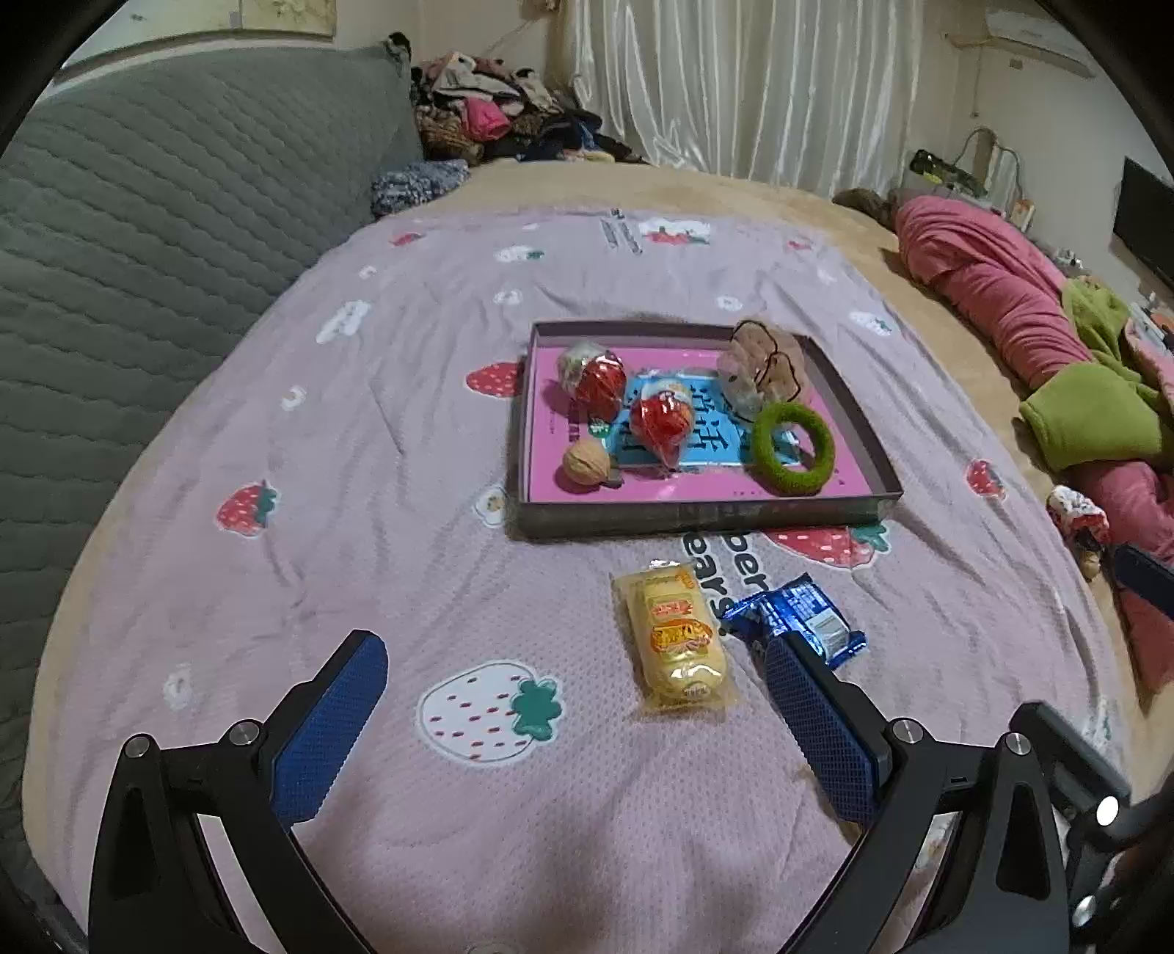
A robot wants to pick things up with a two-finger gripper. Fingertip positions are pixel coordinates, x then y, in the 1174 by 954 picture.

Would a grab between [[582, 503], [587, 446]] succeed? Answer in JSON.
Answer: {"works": true}

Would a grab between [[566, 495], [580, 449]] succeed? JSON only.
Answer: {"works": true}

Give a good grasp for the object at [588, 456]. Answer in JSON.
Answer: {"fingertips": [[549, 468], [621, 477]]}

